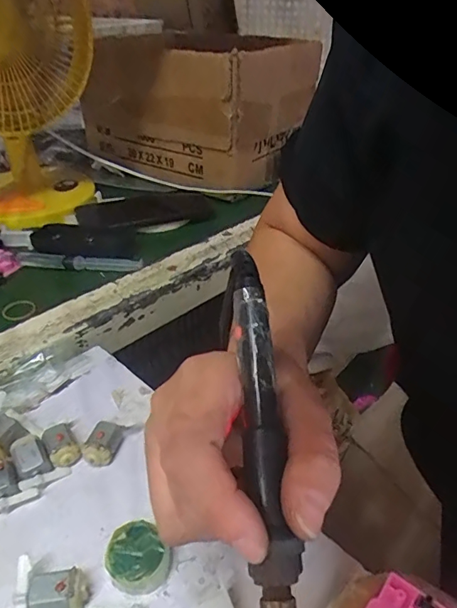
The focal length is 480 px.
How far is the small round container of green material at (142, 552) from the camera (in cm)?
25.8
